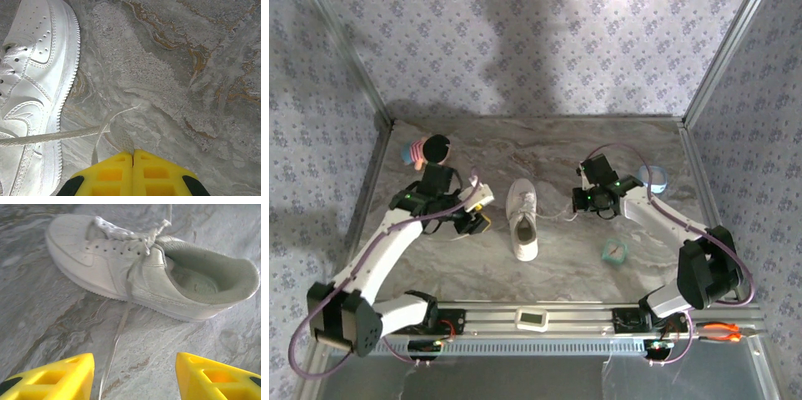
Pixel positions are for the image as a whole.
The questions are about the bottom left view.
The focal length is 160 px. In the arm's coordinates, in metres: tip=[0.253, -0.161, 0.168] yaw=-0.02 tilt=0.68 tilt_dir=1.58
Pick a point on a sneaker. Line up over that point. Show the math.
Sneaker: at (138, 270)
Going straight down, the gripper lands at: (137, 349)
Offset right in the picture ≈ 0.003 m
Offset up in the picture ≈ 0.090 m
Picture right, in the arm's axes = (cos(yaw), sin(yaw)) = (cos(-0.02), sin(-0.02)) = (1.000, -0.020)
Picture up, in the arm's axes = (-sin(yaw), cos(yaw)) = (0.020, 1.000)
Move = offset right × picture right + offset up × picture up = 0.003 × (1.000, -0.020) + 0.090 × (0.020, 1.000) = (0.005, 0.090) m
Target = tip + move = (0.253, -0.161) + (0.005, 0.090) = (0.258, -0.071) m
Length of the move = √(0.005² + 0.090²) = 0.090 m
Lined up before the move (within 0.02 m)? 0.090 ≥ 0.02, so no
